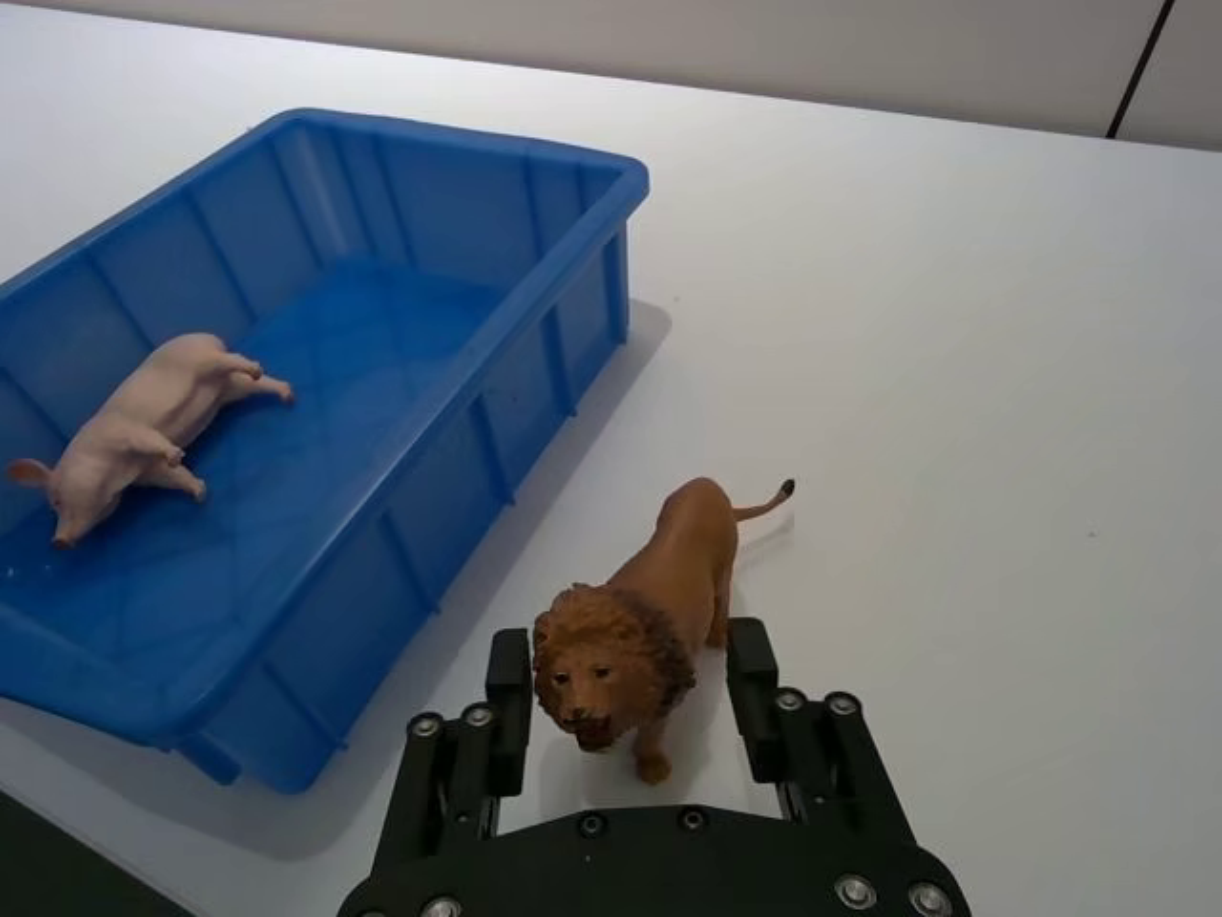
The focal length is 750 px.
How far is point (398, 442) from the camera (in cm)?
18.9
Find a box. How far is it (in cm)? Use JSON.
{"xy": [445, 144], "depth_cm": 30.2}
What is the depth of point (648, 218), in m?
0.38
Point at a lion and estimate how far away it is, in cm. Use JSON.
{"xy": [646, 606], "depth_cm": 16.5}
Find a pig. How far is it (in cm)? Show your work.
Position in the image: (132, 428)
Edges: (114, 391), (199, 499)
Apparent size = √((199 − 114)² + (499 − 391)²) = 137 px
Actual size ≈ 4.8 cm
Distance = focal length × actual size / apparent size = 750 × 4.8 / 137 = 26.3 cm
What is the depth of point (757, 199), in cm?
38.7
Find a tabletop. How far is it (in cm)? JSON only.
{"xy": [953, 381], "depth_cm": 29.2}
